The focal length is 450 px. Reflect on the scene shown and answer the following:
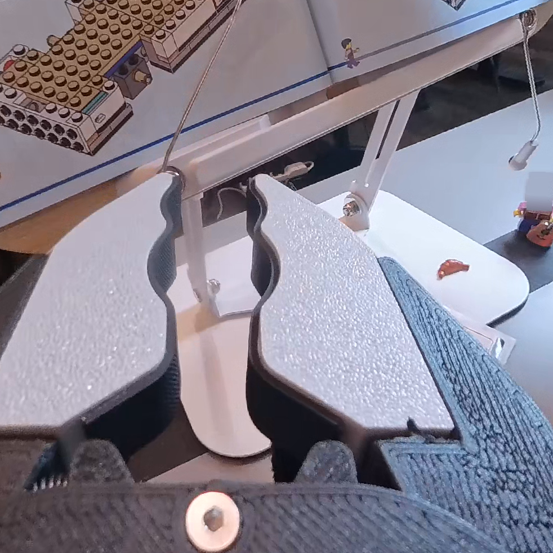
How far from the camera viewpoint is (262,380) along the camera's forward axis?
74mm

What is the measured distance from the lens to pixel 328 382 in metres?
0.074

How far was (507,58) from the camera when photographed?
91.39 inches

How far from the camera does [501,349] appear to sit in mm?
278

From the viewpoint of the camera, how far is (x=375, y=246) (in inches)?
13.73

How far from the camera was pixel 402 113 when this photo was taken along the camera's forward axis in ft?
0.901

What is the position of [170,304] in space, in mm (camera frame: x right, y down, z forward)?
(-22, 5, 89)

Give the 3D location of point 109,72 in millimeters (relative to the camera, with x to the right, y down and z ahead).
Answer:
(-57, -70, 140)

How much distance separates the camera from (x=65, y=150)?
140mm

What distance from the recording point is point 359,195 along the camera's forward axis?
0.349 m

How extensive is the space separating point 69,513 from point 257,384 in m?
0.033

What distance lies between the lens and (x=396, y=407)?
73mm

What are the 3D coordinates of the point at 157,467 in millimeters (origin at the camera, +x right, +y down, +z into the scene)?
(-65, 98, 251)
